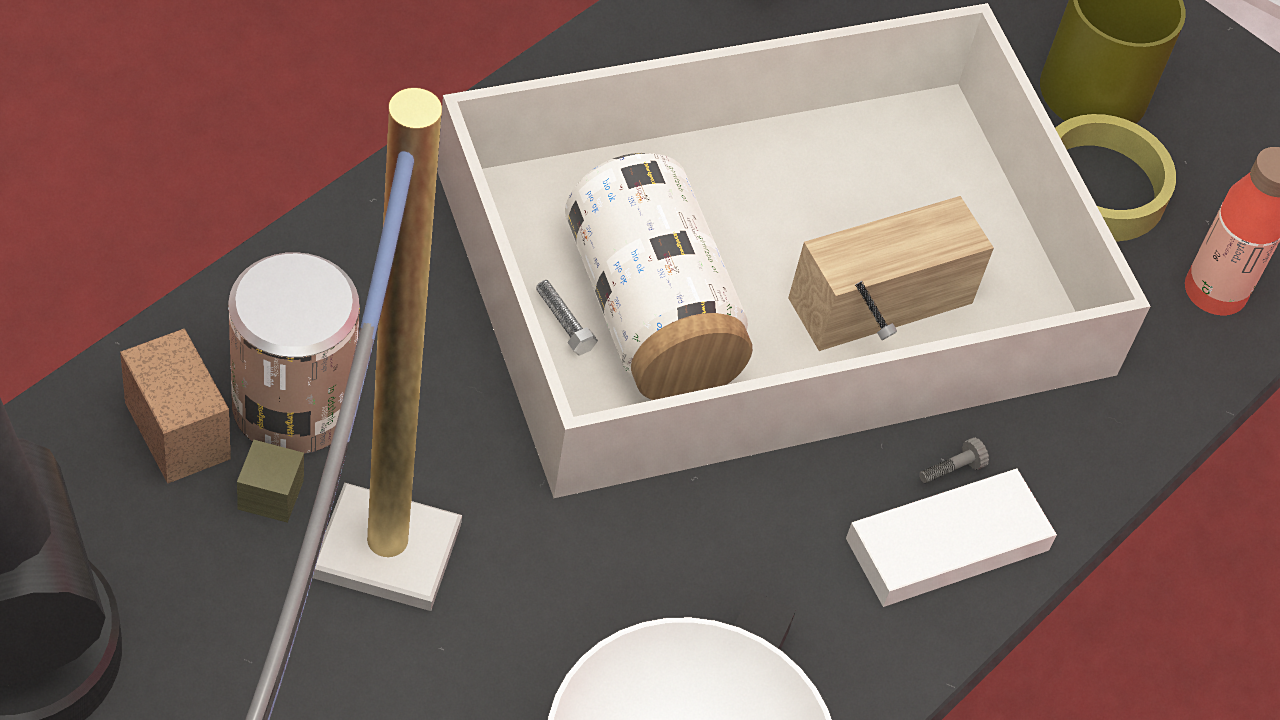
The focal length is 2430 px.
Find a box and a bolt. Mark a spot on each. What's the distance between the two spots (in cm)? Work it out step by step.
Box: pixel (176, 405), depth ≈ 139.9 cm
Bolt: pixel (874, 309), depth ≈ 149.2 cm
Offset across the image ≈ 41.5 cm
Depth offset = 149.2 - 139.9 = 9.3 cm
Straight-line distance = √(offset across the image² + depth offset²) = √(41.5² + 9.3²) = 42.5 cm
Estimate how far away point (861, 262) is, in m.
1.51
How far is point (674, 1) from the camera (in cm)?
170.6
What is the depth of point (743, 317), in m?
1.48
